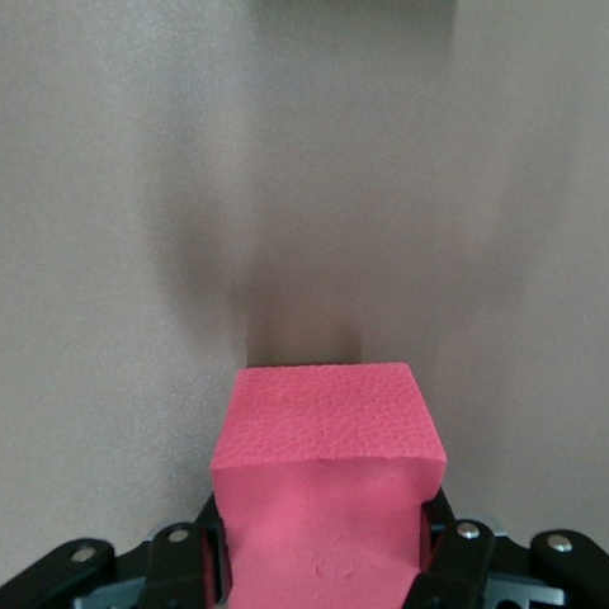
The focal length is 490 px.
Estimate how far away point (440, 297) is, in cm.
18.6
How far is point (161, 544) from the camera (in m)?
0.11
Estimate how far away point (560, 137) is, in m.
0.17
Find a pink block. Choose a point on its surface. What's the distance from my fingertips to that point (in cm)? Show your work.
Where the fingertips would meet: pixel (331, 485), depth ≈ 16.4 cm
Pink block: pixel (327, 463), depth ≈ 11.5 cm
Forward = object depth - fingertip depth = 11.5 - 16.4 = -4.9 cm
Right of the fingertips ≈ 0.2 cm
Down from the fingertips ≈ -2.3 cm
Straight-line distance = √(forward² + right² + down²) = √((-4.9)² + 0.2² + (-2.3)²) = 5.4 cm
